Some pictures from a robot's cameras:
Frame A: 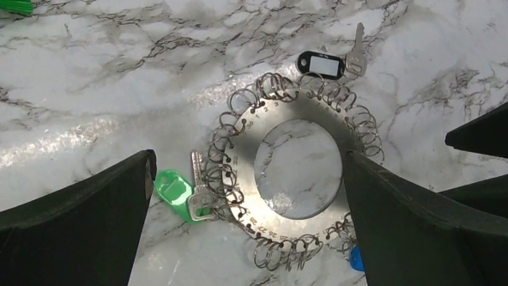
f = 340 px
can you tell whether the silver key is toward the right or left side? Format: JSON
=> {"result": "right"}
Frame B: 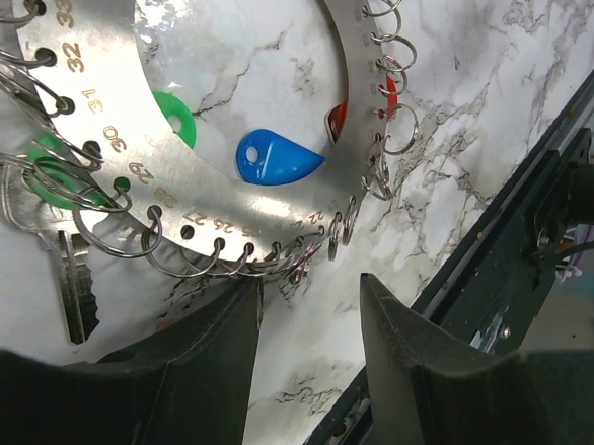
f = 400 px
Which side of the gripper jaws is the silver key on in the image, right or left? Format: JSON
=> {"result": "left"}
